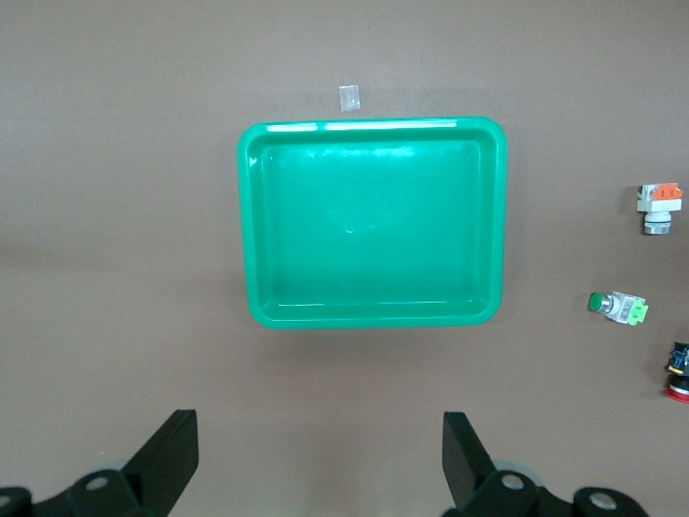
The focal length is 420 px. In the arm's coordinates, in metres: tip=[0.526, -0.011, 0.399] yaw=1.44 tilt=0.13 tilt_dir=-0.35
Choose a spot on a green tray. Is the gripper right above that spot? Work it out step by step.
Green tray: at (374, 218)
Spot straight below the gripper: (348, 245)
Offset right in the image ~ 0.035 m
Offset up in the image ~ 0.036 m
Image right, in the arm's axes = (cos(yaw), sin(yaw)) = (cos(1.44), sin(1.44)) = (0.130, 0.991)
Image up, in the arm's axes = (-sin(yaw), cos(yaw)) = (-0.991, 0.130)
Move = offset right * image right + offset up * image up = 0.035 * (0.130, 0.991) + 0.036 * (-0.991, 0.130) = (-0.031, 0.039) m
Target = tip + move = (0.526, -0.011) + (-0.031, 0.039) = (0.495, 0.028) m
Length of the move = sqrt((-0.031)**2 + 0.039**2) = 0.050 m
Lined up (within 0.02 m)? 0.050 >= 0.02, so no
